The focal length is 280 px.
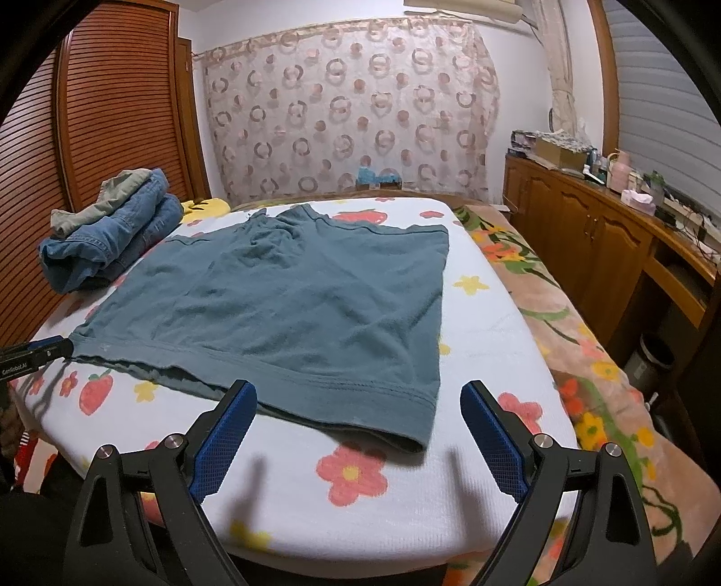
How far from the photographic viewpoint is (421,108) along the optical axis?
1579mm

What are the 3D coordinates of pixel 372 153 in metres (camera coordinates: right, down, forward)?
(0.084, -1.119, 1.820)

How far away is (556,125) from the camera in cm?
123.8

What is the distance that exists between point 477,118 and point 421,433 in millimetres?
2177

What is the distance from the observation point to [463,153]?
5.675 ft

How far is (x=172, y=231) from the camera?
1.500ft

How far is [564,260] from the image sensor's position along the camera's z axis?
1.19 meters

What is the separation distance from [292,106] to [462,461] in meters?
2.22

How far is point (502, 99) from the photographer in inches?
56.71

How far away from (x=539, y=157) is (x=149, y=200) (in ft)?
6.27

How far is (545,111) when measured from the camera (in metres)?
1.40

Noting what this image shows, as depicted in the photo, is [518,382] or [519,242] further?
[519,242]

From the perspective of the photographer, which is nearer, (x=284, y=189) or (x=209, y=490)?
(x=209, y=490)

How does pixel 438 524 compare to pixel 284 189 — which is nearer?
pixel 438 524

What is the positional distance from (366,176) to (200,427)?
207.9 cm

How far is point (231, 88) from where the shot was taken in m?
1.50

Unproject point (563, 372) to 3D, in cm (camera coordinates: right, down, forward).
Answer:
(39.2, 12.3, 43.2)

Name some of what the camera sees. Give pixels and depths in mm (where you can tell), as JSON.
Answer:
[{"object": "wooden cabinet", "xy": [600, 244]}, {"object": "floral blanket", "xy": [563, 325], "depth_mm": 543}]
